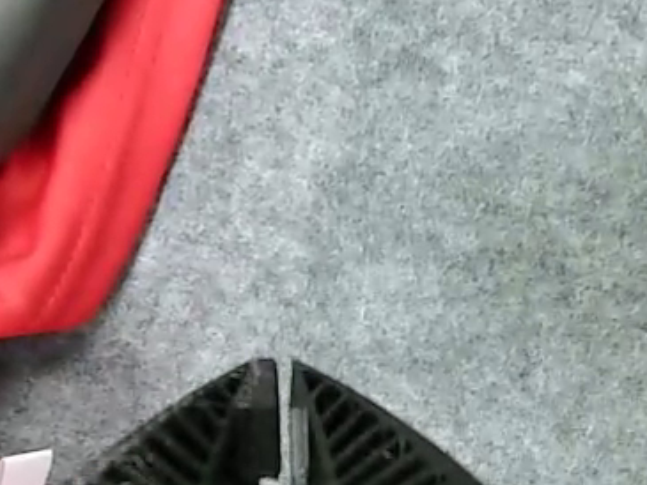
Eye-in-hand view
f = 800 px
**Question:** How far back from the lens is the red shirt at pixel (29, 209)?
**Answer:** 17.8 cm or so.

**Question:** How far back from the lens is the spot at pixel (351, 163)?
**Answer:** 18.9 cm or so.

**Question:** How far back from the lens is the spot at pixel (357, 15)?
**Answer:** 18.8 cm or so.

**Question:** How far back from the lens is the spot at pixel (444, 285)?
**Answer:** 19.0 cm or so.

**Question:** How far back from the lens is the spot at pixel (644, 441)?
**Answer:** 19.1 cm or so.

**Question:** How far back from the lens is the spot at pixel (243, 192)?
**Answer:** 18.9 cm or so.

